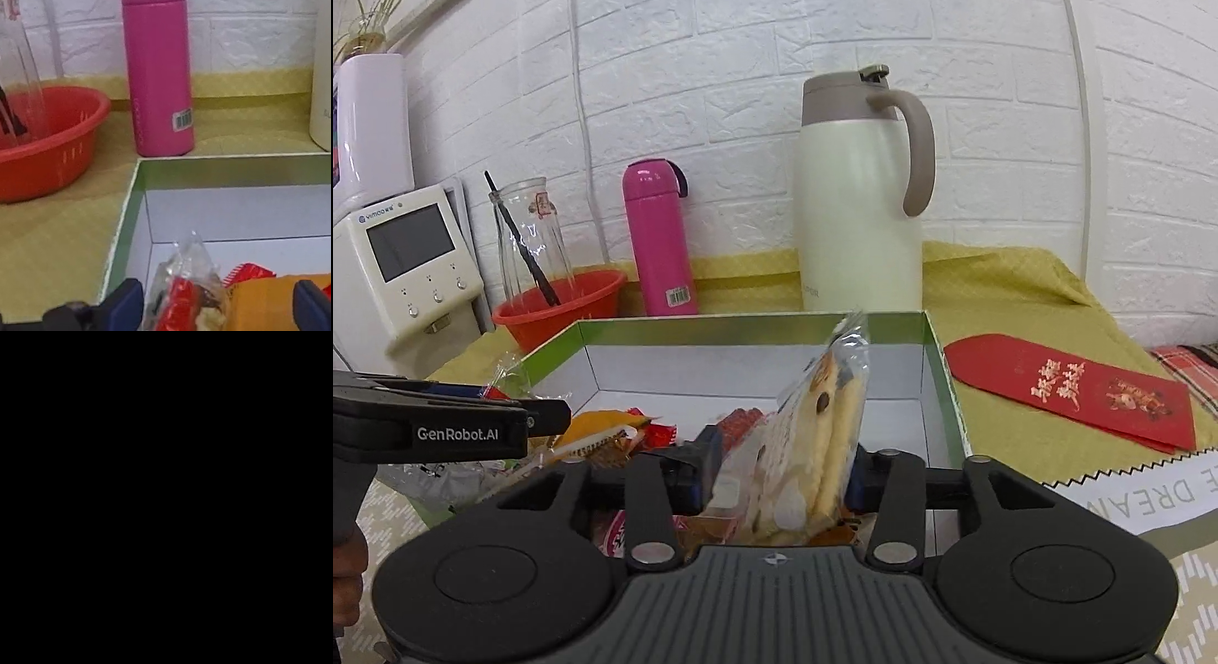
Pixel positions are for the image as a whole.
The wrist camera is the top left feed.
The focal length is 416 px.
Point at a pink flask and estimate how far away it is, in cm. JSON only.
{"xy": [156, 57], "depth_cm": 37.8}
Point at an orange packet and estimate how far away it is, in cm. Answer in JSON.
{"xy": [262, 323], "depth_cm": 19.0}
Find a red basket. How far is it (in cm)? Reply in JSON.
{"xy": [22, 151], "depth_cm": 30.4}
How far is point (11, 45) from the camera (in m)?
0.328
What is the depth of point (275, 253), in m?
0.288
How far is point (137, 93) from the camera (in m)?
0.398
